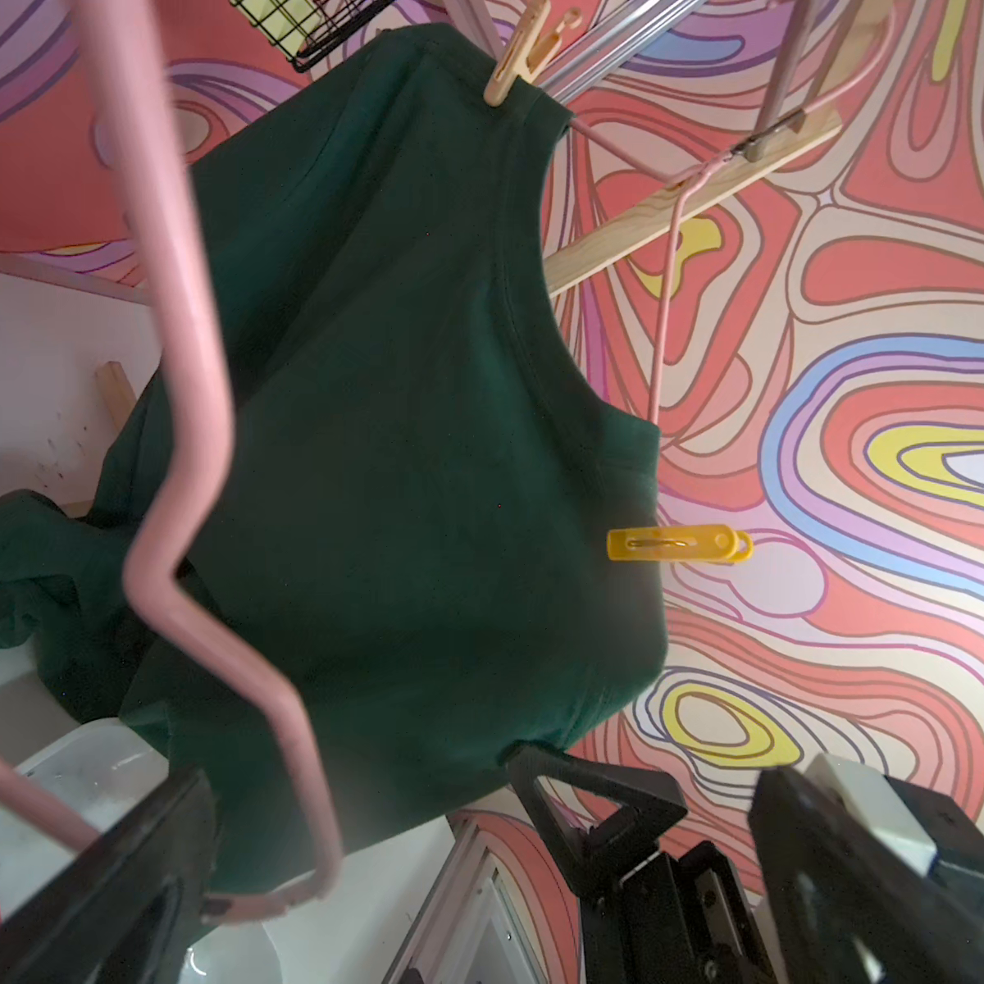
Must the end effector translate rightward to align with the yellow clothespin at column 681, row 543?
Yes.
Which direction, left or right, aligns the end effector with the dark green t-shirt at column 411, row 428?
Left.
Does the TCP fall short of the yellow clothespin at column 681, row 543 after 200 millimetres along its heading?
No.
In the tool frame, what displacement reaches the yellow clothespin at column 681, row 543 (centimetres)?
Right: 8.1 centimetres / down: 3.1 centimetres / forward: 12.3 centimetres.
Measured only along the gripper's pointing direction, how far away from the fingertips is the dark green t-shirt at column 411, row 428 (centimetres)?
~22.4 centimetres.
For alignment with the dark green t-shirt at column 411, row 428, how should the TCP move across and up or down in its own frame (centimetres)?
Left: 3.7 centimetres / down: 2.4 centimetres.
